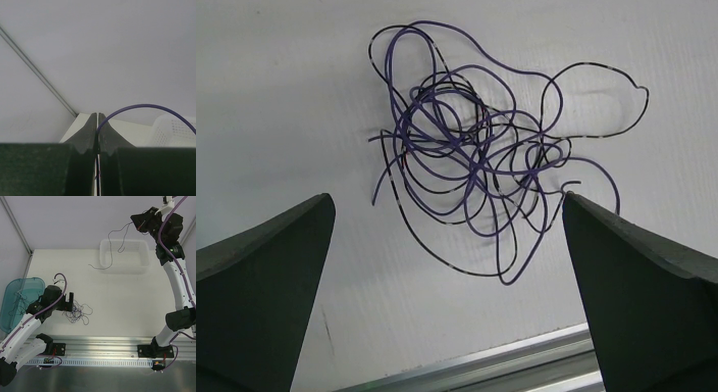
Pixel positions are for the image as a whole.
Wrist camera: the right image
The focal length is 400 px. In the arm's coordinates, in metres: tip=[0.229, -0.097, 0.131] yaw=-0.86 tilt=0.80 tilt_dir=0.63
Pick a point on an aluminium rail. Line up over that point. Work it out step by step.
Aluminium rail: pixel (510, 359)
Spot straight below the gripper: (424, 172)
Offset right in the picture ≈ 0.065 m
Offset up in the picture ≈ -0.145 m
Picture right, in the arm's axes = (cos(yaw), sin(yaw)) = (cos(-0.86), sin(-0.86)) = (0.652, -0.758)
Picture up, in the arm's axes = (-sin(yaw), cos(yaw)) = (0.758, 0.652)
Move = offset right * picture right + offset up * picture up = 0.065 * (0.652, -0.758) + (-0.145) * (0.758, 0.652) = (-0.068, -0.144) m
Goal = tip + move = (0.229, -0.097) + (-0.068, -0.144) = (0.161, -0.241) m
Length of the move = sqrt((-0.068)^2 + (-0.144)^2) = 0.159 m
Lined up already (within 0.02 m)? 0.159 >= 0.02, so no
